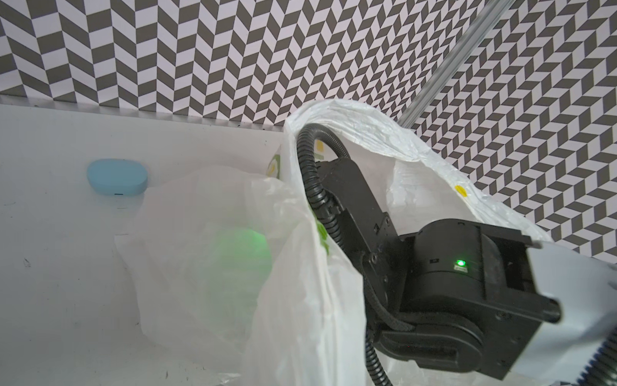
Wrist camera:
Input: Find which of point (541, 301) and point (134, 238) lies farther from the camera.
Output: point (134, 238)
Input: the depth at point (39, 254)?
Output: roughly 26.9 centimetres
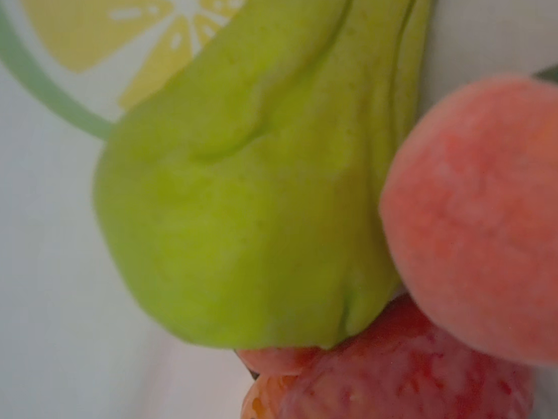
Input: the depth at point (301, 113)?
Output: roughly 6.5 centimetres
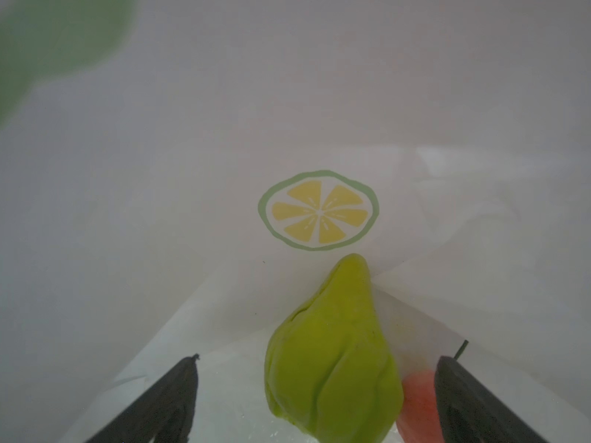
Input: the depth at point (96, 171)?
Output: roughly 22.9 centimetres
